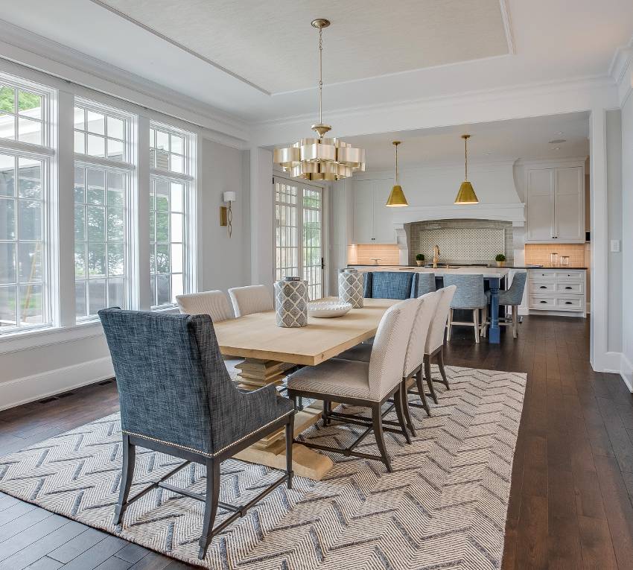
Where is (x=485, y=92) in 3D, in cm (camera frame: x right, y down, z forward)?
(164, -187, 473)

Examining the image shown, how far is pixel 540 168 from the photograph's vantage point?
27.2ft

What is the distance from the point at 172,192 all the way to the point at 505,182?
573 centimetres

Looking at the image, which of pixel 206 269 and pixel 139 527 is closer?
pixel 139 527

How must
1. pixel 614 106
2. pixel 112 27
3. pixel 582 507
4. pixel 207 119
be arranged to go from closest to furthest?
pixel 582 507 → pixel 112 27 → pixel 614 106 → pixel 207 119

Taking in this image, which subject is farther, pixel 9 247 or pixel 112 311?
pixel 9 247

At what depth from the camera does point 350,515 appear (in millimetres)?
2088

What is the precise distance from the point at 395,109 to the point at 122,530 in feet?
15.0

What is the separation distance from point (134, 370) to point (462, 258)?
812cm

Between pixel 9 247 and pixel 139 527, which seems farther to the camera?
pixel 9 247

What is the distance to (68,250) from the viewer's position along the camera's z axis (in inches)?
156

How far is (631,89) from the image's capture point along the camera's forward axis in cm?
388

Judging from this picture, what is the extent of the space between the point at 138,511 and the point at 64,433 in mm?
1226

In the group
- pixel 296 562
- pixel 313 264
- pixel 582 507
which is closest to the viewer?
pixel 296 562

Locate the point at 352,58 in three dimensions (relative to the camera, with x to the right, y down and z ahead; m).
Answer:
(0.29, -1.85, 3.98)

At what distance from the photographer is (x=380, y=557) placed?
1804 millimetres

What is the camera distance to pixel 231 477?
2.44 meters

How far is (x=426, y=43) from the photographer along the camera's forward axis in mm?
3689

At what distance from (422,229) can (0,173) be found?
7.41 m

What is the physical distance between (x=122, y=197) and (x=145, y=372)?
3.17 meters

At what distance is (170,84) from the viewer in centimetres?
461

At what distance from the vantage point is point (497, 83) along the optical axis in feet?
15.0

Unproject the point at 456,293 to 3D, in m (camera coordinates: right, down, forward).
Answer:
(1.73, 0.11, 6.02)
